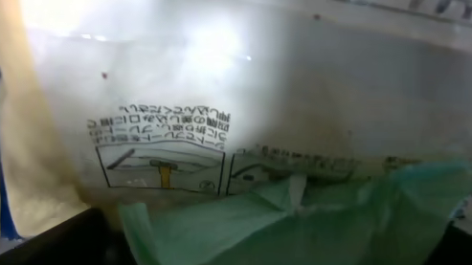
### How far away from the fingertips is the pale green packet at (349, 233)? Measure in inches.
roughly 1.3 in

